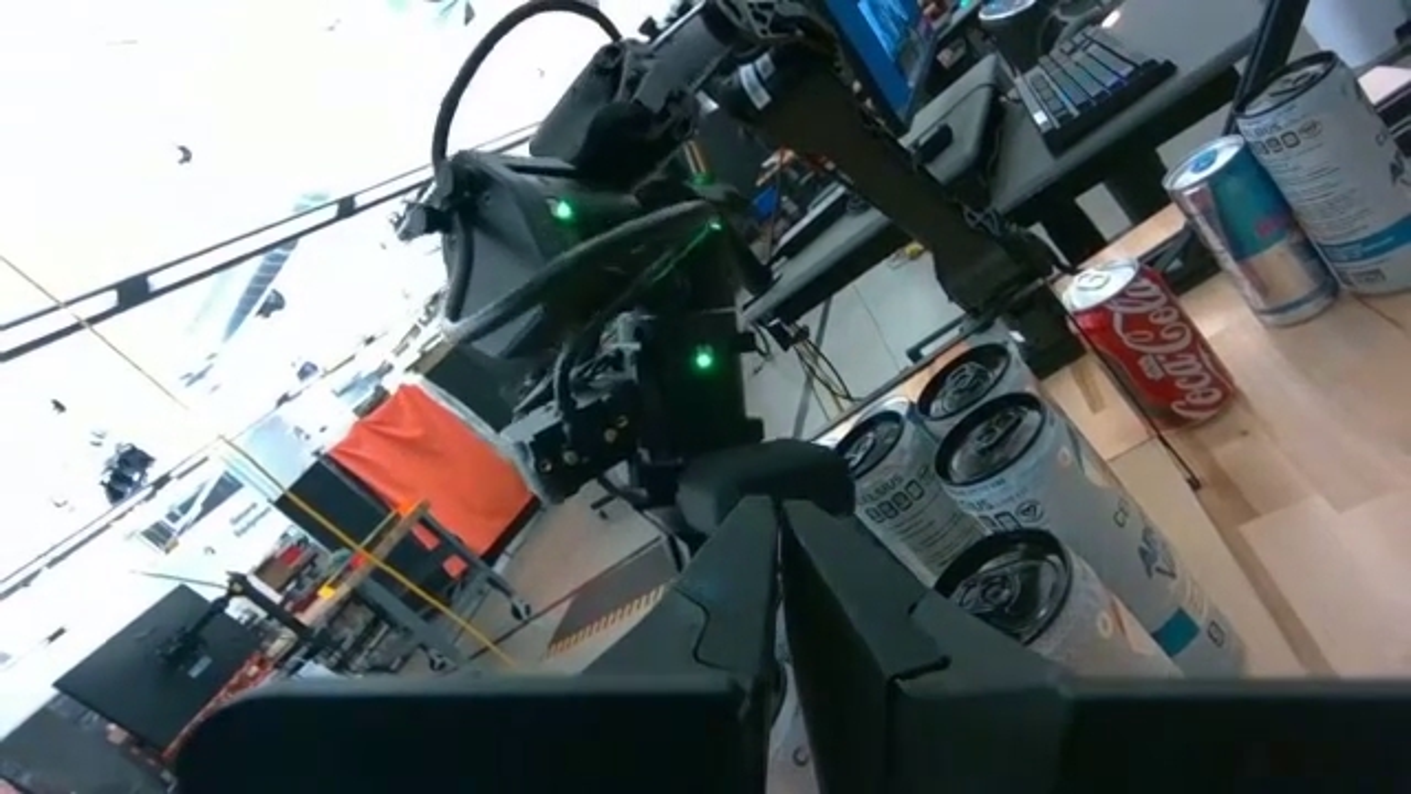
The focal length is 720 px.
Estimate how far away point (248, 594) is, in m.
2.924
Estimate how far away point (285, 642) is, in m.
3.017
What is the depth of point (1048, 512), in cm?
28.5
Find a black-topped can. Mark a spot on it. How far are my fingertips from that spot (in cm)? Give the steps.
Where the fingertips would meet: at (778, 528), depth: about 11.0 cm
Black-topped can: at (1021, 470), depth: about 28.3 cm
Ahead = object depth - fingertip depth = 28.3 - 11.0 = 17.3 cm
Right of the fingertips: about 11.3 cm
Down from the fingertips: about 0.8 cm
Distance = sqrt(ahead^2 + right^2 + down^2) = sqrt(17.3^2 + 11.3^2 + 0.8^2) = 20.7 cm
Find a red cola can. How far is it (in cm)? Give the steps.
Pixel: (1138, 329)
Edges: (1092, 267), (1206, 418)
Apparent size = sqrt((1206 - 1092)^2 + (418 - 267)^2) = 189 px
Real size: about 13.1 cm
Distance = focal length * real size / apparent size = 720 * 13.1 / 189 = 49.9 cm
